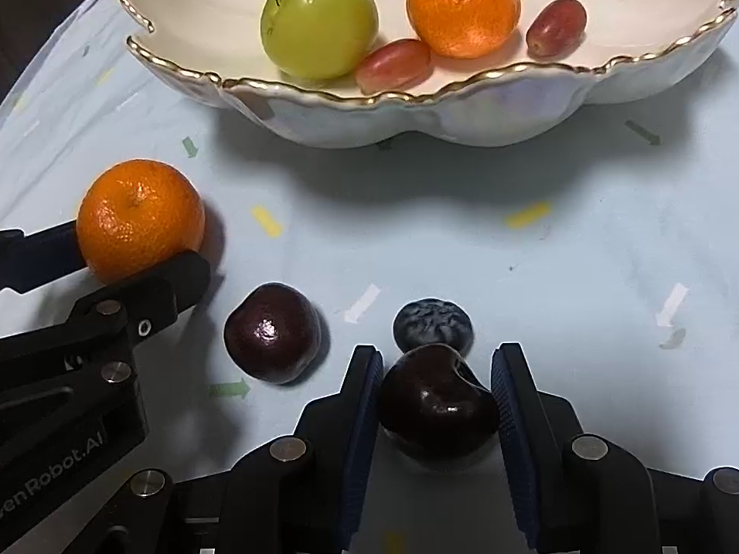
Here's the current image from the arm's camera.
Towing the orange at <461, 3> and the dark cherry at <435, 408> away from the lens together, is the orange at <461, 3> the trailing one?
no
Of the left or right border of the picture, which does the cloth at <714, 261> sit away from?
left
